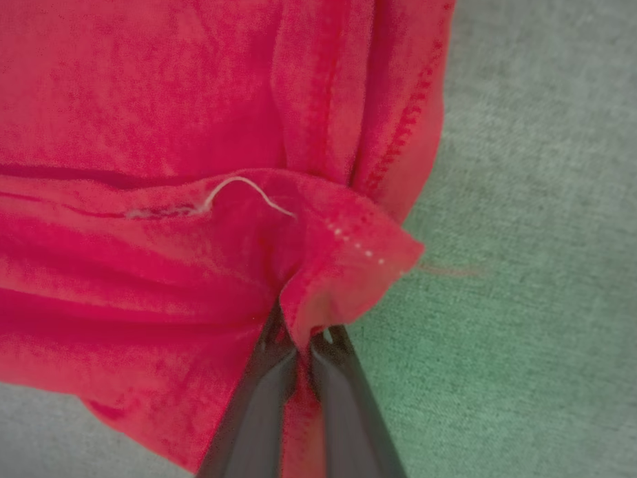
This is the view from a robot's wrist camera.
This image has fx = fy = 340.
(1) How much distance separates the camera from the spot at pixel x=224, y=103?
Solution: 0.079 m.
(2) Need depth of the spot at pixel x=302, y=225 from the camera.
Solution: 0.079 m.
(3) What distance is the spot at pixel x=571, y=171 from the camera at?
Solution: 0.079 m.
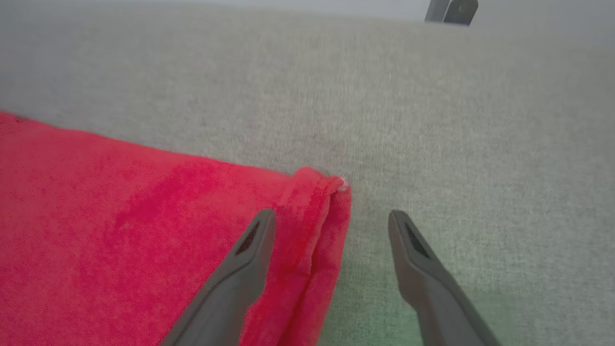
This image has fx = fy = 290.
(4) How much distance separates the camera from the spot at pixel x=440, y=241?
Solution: 0.140 m.
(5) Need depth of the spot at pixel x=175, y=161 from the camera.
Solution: 0.155 m.
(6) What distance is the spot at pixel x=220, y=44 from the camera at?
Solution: 0.218 m.
